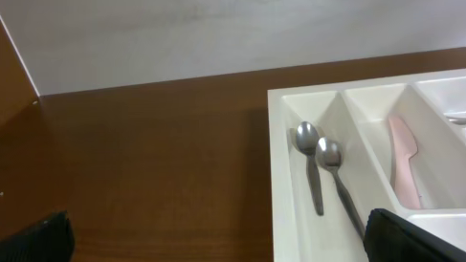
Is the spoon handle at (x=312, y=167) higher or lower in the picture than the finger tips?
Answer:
Higher.
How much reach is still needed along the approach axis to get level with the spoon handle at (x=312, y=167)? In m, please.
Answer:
0.222 m.
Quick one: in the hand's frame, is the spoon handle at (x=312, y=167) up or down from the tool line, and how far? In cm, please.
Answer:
13.5 cm down.
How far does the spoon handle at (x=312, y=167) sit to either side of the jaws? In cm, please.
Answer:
10.4 cm right.
